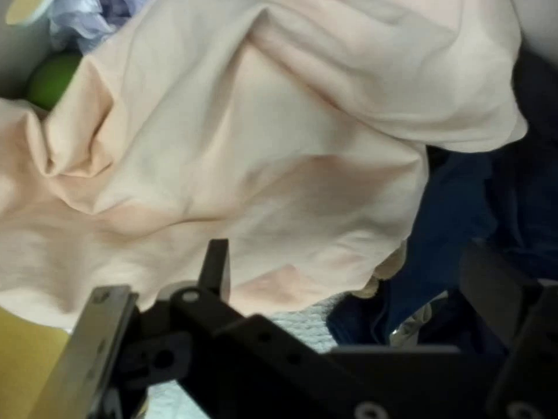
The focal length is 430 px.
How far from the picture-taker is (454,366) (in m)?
0.09

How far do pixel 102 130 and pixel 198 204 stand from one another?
3.10 inches

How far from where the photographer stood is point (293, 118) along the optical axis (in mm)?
223

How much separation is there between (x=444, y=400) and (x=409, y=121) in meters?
0.18

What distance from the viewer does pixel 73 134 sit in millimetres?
257

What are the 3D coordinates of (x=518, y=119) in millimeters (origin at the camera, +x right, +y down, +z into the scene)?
(135, -51, 243)

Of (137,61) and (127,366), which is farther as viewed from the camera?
(137,61)

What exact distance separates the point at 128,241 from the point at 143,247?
13 millimetres

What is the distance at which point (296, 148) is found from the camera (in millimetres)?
228

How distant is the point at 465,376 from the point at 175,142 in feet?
0.62

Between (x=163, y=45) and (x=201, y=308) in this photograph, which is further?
(x=163, y=45)

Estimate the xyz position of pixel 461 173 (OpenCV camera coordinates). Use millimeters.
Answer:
(119, -24, 282)

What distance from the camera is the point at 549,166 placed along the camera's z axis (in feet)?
0.81

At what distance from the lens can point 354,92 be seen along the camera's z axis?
22.6cm

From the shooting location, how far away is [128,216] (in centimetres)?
25.6

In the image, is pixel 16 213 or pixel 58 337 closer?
pixel 16 213

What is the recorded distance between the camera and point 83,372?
8.4cm

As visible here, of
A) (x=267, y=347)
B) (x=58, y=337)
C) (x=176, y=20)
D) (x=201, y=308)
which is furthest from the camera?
(x=58, y=337)

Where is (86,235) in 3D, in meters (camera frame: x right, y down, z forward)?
(-0.113, 0.015, 0.250)

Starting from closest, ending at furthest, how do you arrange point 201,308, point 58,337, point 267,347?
1. point 267,347
2. point 201,308
3. point 58,337

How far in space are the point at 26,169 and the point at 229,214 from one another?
0.12 m

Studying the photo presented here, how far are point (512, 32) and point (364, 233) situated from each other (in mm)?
134

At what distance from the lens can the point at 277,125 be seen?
22.5cm
